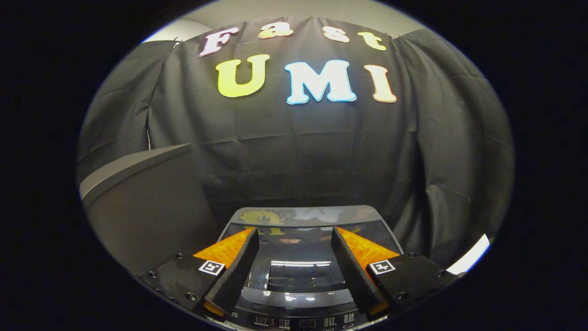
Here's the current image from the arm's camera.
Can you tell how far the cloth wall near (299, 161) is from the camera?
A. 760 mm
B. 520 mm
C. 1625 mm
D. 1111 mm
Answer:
A
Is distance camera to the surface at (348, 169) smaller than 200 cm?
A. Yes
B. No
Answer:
A
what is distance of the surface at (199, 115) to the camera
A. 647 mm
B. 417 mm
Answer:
A
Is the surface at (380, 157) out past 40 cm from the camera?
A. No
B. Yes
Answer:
B
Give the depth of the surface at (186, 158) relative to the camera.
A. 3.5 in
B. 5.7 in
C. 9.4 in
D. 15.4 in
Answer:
C
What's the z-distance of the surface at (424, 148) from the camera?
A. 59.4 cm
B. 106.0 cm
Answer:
A
